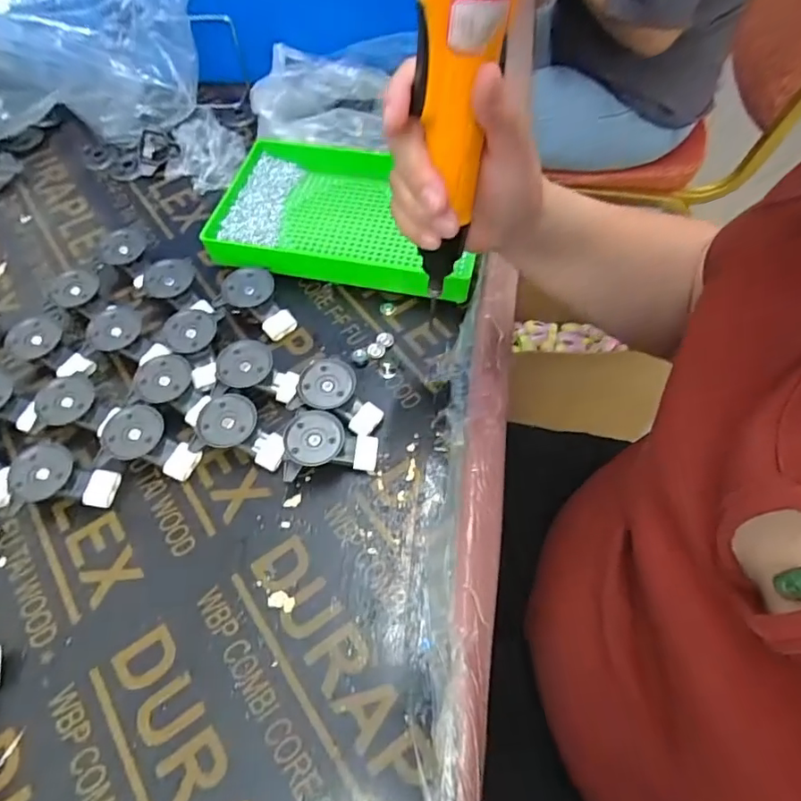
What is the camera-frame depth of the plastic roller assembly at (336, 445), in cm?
39.7
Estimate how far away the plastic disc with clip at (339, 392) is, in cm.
41.9
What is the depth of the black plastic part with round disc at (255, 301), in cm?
46.9
